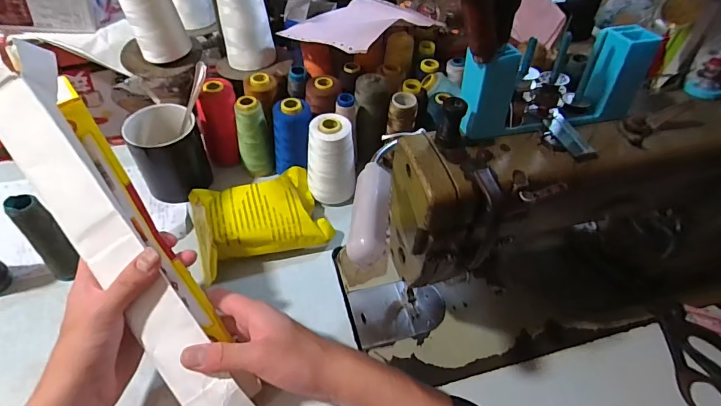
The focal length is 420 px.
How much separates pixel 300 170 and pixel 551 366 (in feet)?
1.171

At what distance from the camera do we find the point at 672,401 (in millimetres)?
393

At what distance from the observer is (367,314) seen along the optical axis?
0.445 meters

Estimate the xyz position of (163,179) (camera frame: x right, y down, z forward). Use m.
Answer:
(-0.238, -0.029, 0.510)

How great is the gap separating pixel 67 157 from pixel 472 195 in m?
0.304

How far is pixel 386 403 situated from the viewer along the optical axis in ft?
1.058

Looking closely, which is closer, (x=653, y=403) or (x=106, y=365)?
(x=106, y=365)

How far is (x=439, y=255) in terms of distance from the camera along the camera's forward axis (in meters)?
0.321

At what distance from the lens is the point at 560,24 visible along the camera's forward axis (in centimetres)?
61.8

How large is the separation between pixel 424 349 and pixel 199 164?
0.353 m

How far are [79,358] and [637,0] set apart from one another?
1.657 meters

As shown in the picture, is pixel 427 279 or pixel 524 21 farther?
pixel 524 21

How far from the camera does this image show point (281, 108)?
1.669 feet

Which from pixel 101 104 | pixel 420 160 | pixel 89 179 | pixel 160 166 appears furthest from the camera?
pixel 101 104

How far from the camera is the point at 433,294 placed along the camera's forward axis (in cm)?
46.4

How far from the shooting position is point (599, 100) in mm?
308

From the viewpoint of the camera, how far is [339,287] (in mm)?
467

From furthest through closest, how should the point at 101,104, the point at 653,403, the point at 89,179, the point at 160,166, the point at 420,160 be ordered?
the point at 101,104 → the point at 160,166 → the point at 653,403 → the point at 89,179 → the point at 420,160

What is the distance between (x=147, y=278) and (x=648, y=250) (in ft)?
1.552

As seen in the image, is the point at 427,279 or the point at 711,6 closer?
the point at 427,279

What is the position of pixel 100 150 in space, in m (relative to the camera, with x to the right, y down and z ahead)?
(-0.229, -0.046, 0.373)

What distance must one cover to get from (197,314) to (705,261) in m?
0.494

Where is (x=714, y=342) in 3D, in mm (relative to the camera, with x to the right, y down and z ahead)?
(357, 140, 425)
